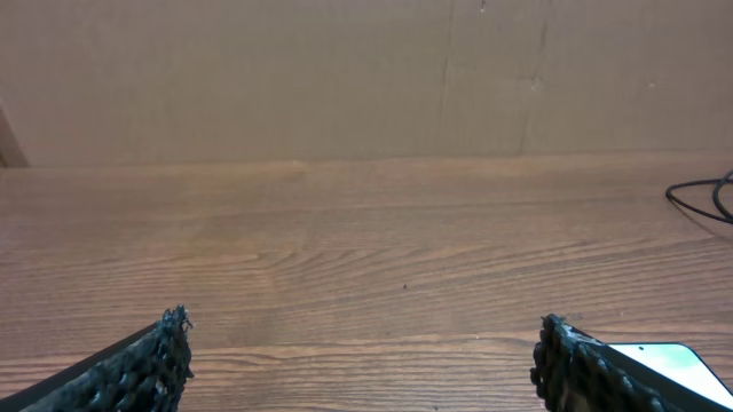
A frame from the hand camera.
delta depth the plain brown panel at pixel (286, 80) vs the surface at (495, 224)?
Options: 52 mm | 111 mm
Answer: 111 mm
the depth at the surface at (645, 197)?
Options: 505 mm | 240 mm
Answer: 505 mm
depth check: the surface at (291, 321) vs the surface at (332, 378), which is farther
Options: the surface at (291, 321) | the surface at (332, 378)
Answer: the surface at (291, 321)
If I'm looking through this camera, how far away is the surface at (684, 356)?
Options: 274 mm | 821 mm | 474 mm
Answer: 274 mm
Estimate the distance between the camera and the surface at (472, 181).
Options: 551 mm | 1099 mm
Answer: 551 mm
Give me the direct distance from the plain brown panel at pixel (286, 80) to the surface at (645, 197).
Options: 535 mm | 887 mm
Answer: 535 mm
